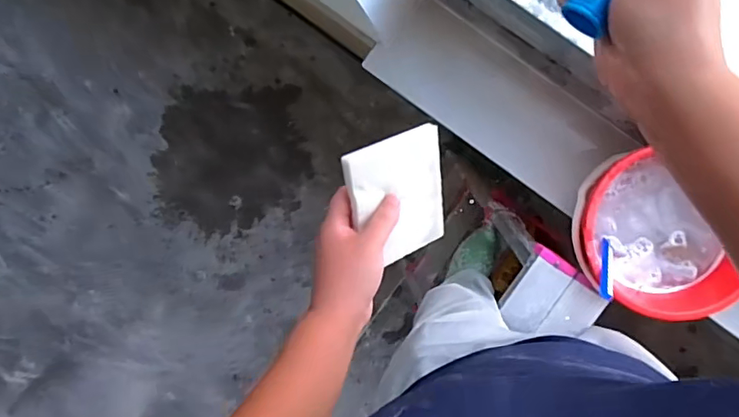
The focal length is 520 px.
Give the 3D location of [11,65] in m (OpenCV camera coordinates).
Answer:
(-1.484, -0.599, 2.225)

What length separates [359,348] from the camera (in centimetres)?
205.4

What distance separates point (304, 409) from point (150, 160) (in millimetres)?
1988

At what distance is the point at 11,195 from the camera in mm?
2392

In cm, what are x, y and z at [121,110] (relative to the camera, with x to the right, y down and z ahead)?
(-102.5, -40.8, 219.8)

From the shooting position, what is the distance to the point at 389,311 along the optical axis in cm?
206.2

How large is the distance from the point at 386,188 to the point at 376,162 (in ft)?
0.09

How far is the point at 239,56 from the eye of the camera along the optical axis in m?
2.12

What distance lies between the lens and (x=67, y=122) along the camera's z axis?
7.242 ft

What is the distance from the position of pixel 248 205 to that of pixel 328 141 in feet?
1.34

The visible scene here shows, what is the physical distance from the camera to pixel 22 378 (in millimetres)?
2318

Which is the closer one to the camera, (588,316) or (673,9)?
(673,9)

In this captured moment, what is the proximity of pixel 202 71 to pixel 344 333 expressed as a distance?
2018 mm

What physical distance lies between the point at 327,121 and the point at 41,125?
1.22m

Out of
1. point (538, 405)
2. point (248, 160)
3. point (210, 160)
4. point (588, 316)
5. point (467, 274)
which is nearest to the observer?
point (538, 405)

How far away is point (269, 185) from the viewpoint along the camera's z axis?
203.2 cm

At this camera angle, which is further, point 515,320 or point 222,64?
point 222,64

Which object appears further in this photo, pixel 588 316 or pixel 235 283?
pixel 235 283

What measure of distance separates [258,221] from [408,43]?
115.2 centimetres

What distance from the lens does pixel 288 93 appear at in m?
1.99

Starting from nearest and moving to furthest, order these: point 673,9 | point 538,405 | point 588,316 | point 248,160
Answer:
point 673,9, point 538,405, point 588,316, point 248,160

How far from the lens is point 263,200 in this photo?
2.06 metres

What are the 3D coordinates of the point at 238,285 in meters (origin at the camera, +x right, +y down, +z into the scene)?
(-0.538, 0.315, 2.184)
